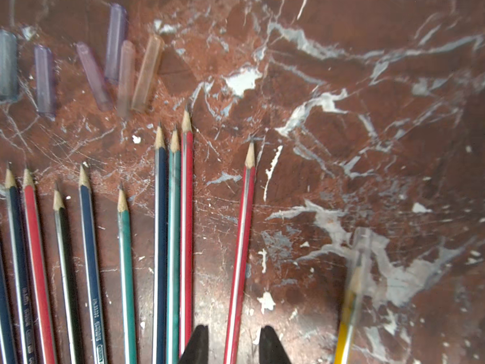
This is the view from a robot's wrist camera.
Input: If we only count the gripper's forward direction, how far is the red pencil at pixel (244, 241) from the fingertips?
Output: The axial distance from the jaws to the red pencil at pixel (244, 241) is 0.054 m.
Input: What left-right shift would put the TCP in line with the pencils at pixel (128, 278)?
Output: The off-center distance of the pencils at pixel (128, 278) from the gripper centerline is 0.068 m to the left.
Input: is the yellow pencil at pixel (343, 338) more right than the gripper fingers
Output: Yes.
Input: What planar nudge makes the fingers point straight at the red pencil at pixel (244, 241)?
Output: To point right at the red pencil at pixel (244, 241), I need to shift 0.006 m to the right and 0.003 m up.
Input: Check the wrist cam and decide if the hand goes up or down to aim at the yellow pencil at pixel (343, 338).
Output: To face the yellow pencil at pixel (343, 338) head-on, the arm should shift in its camera frame down.
Input: Report the depth value at the pencils at pixel (128, 278).
Output: From where the picture was taken, the pencils at pixel (128, 278) is about 0.158 m away.
Input: Along the gripper's pointing direction, how far is the fingertip plane from the yellow pencil at pixel (343, 338)?
Output: For the fingertips to be even with the yellow pencil at pixel (343, 338), the arm must advance 0.025 m.
